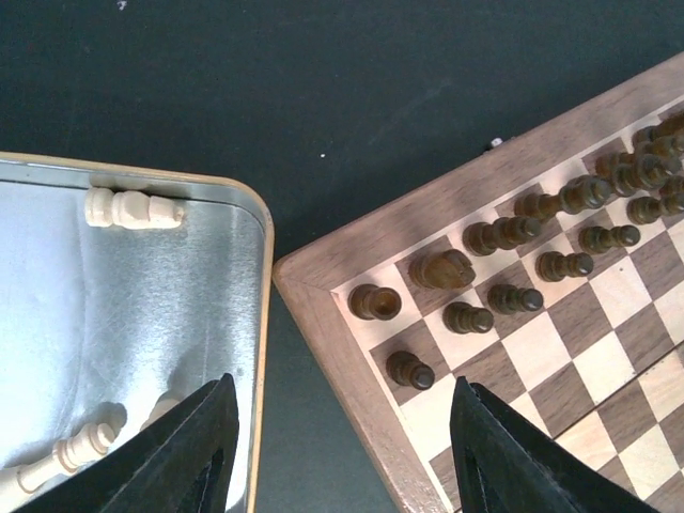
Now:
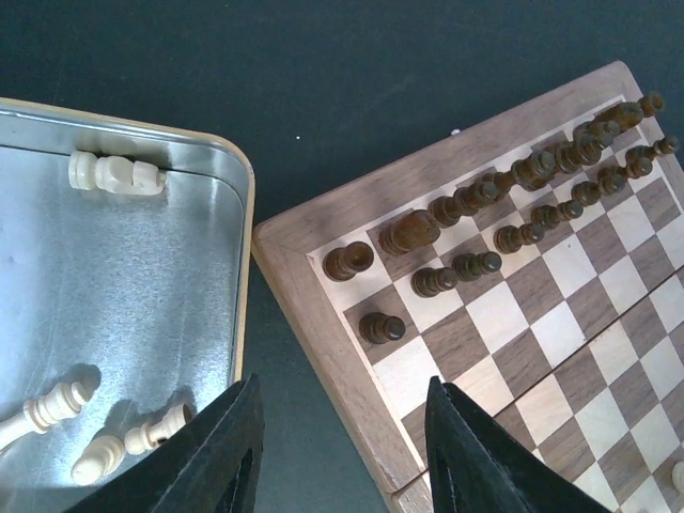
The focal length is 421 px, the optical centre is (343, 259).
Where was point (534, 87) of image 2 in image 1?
[589, 82]
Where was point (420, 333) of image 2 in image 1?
[451, 371]
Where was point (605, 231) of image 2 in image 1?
[664, 251]
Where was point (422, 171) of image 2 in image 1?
[457, 193]
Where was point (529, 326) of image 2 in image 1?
[572, 360]
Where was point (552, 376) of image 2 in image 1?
[594, 414]
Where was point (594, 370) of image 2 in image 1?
[643, 406]
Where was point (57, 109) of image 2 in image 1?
[64, 160]
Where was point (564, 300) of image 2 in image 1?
[613, 331]
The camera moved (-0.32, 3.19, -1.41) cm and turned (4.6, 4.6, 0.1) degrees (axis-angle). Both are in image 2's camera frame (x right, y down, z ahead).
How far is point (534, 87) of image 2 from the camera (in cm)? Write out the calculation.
Match in image 1: (589, 82)
Lens distortion: small
With the camera's turn undone = (589, 82) rotated by (-4.6, -4.6, -0.1) degrees = (539, 127)
Disparity in y = 127 - 87 = 40 px
Pixels from centre = 127 - 259 = -132 px
Depth = (focal length × move down - pixels from centre × move ahead) / disparity = (421 × 3.19 - (-132) × (-1.41)) / 40 = (1342.99 - 186.12) / 40 = 1156.87 / 40 = 28.9 cm
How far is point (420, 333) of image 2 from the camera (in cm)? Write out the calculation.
Match in image 1: (451, 371)
Lens distortion: small
With the camera's turn undone = (451, 371) rotated by (-4.6, -4.6, -0.1) degrees = (418, 406)
Disparity in y = 406 - 333 = 73 px
Pixels from centre = 406 - 259 = 147 px
Depth = (focal length × move down - pixels from centre × move ahead) / disparity = (421 × 3.19 - 147 × (-1.41)) / 73 = (1342.99 - (-207.27)) / 73 = 1550.26 / 73 = 21.2 cm
